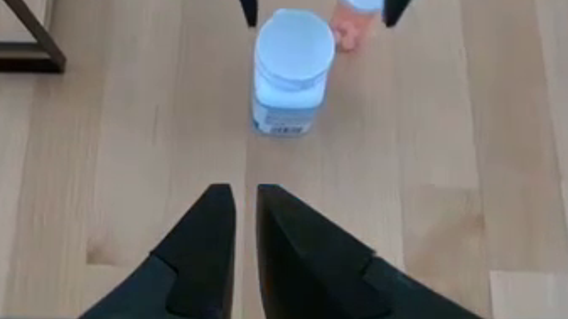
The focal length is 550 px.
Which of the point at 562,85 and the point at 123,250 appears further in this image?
the point at 562,85

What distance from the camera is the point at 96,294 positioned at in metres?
0.316

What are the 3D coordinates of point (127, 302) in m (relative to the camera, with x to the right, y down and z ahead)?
(-0.018, 0.016, 0.062)

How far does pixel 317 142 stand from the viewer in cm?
35.1

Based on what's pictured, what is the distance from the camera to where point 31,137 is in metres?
0.332

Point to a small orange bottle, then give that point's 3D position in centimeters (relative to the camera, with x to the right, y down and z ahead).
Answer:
(359,4), at (4.1, -8.6, 30.6)

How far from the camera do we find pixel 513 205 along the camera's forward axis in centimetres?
35.3

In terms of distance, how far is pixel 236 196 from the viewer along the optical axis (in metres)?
0.338

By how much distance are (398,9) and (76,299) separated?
238mm

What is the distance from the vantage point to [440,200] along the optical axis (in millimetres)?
350

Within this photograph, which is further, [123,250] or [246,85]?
[246,85]

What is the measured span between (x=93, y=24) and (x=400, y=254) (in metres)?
0.246

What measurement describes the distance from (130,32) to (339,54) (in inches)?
5.55

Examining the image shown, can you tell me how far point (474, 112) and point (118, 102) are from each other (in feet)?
0.742

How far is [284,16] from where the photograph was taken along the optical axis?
0.906 feet

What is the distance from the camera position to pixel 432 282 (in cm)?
33.8

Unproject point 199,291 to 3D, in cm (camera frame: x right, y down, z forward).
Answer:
(-1.0, 1.6, 6.6)

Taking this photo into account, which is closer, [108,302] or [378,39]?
[108,302]
